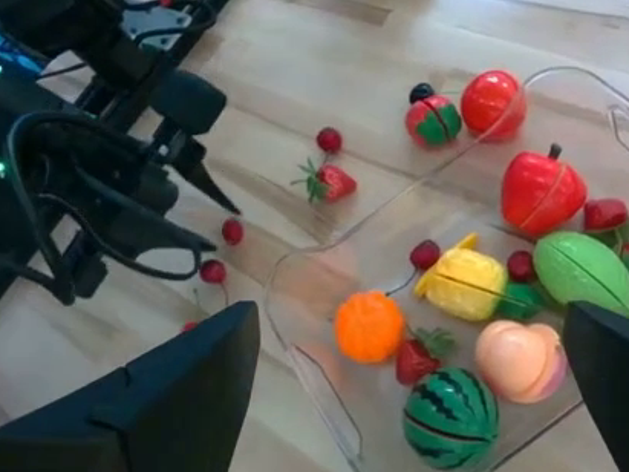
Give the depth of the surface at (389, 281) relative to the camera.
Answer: 15.7in
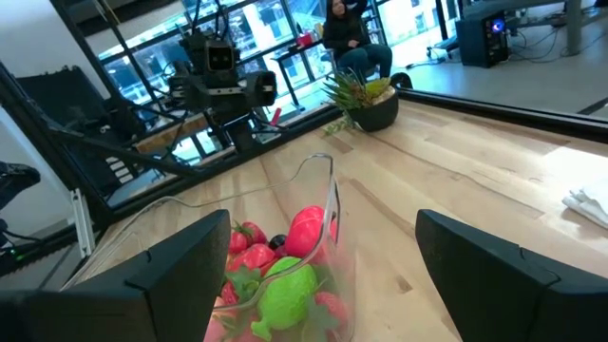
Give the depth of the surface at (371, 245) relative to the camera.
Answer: 13.1in
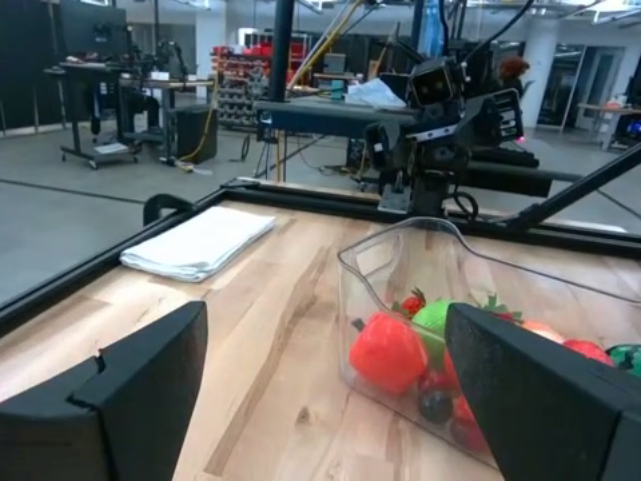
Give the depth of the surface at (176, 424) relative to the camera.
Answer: 3.3in
